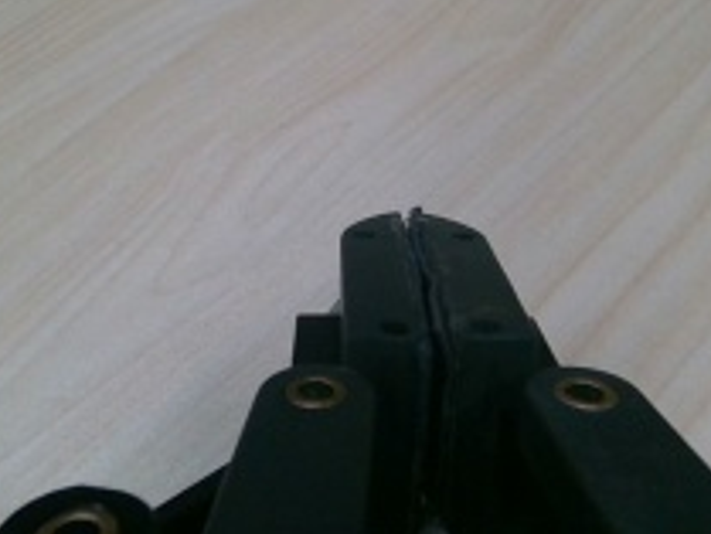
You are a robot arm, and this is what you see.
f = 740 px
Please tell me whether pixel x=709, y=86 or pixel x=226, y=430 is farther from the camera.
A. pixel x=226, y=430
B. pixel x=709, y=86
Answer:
B. pixel x=709, y=86
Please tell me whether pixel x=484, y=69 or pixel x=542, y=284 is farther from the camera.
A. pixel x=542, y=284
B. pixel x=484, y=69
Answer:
B. pixel x=484, y=69
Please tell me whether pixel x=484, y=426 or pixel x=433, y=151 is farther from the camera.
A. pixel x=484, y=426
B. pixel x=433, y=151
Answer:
B. pixel x=433, y=151
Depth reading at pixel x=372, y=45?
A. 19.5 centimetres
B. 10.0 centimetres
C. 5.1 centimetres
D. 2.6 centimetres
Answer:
A. 19.5 centimetres
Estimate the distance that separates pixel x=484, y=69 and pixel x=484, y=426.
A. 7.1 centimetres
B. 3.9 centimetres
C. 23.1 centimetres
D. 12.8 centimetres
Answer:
D. 12.8 centimetres
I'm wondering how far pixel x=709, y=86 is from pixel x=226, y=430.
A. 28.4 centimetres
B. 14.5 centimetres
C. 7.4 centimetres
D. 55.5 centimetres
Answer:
B. 14.5 centimetres
